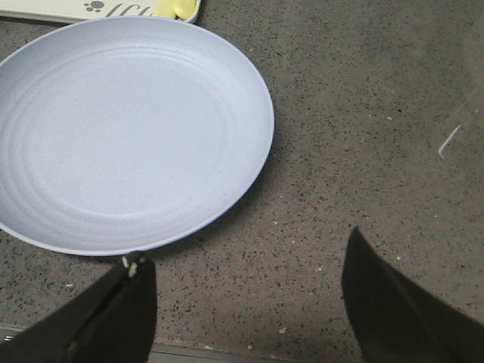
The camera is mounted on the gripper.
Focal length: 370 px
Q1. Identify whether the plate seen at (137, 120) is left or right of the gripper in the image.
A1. left

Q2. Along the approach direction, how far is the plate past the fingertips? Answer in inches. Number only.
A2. 8.4

